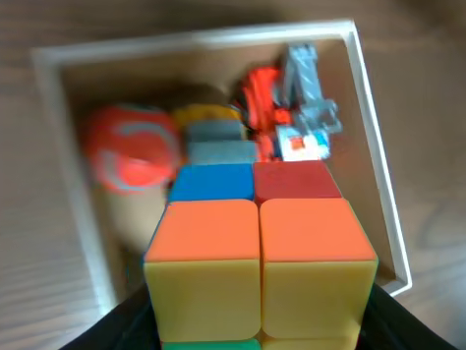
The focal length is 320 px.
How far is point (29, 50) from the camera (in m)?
0.236
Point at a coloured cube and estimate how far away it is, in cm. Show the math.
Location: (286, 180)
Endpoints: (254, 183), (332, 177)
Apparent span = √((332 − 254)² + (183 − 177)²) = 78 px
Real span ≈ 2.3 cm
Distance = focal length × real span / apparent span = 320 × 2.3 / 78 = 9.4 cm
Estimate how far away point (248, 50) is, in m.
0.207
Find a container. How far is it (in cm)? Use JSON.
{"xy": [140, 70], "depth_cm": 20.4}
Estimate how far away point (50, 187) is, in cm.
23.9
